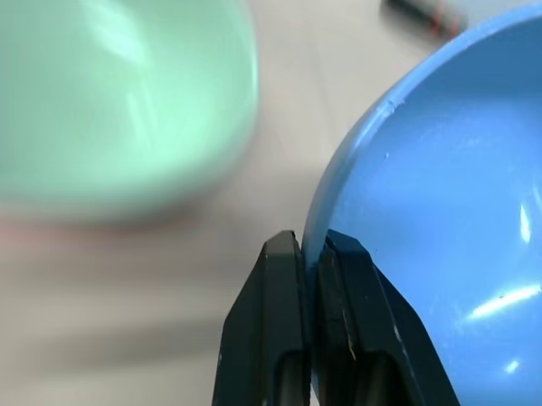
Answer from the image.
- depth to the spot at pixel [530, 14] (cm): 7
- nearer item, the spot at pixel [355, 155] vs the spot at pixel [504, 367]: spot at pixel [355, 155]
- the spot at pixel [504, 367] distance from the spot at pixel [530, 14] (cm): 13
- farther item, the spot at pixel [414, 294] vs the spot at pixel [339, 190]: spot at pixel [414, 294]
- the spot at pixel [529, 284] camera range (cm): 14
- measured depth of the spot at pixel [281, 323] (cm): 6
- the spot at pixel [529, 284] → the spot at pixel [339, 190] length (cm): 11
